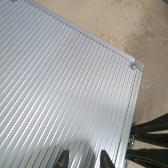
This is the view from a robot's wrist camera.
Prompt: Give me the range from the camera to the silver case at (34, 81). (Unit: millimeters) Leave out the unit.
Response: 113

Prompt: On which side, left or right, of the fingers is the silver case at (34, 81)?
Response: left

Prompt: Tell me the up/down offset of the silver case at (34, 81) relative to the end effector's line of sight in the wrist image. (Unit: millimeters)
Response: up by 46

